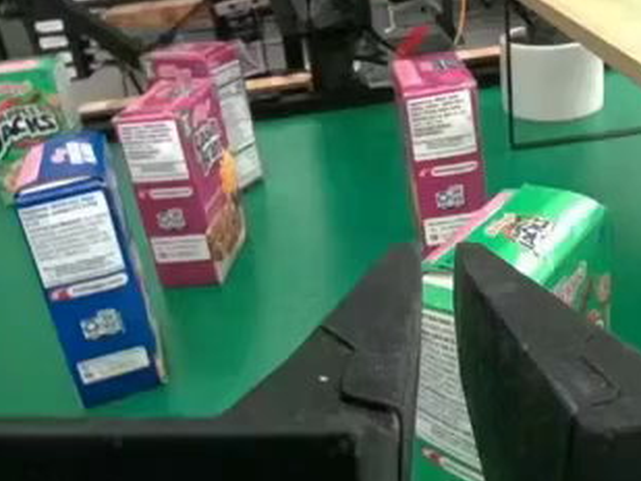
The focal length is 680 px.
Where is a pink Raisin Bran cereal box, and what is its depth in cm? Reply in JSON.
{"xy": [432, 77], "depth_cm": 39.2}
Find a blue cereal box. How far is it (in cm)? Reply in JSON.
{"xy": [67, 202], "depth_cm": 30.3}
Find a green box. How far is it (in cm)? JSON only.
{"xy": [542, 227], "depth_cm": 21.8}
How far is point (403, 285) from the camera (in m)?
0.09
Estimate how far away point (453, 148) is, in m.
0.39
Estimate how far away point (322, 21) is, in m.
0.50
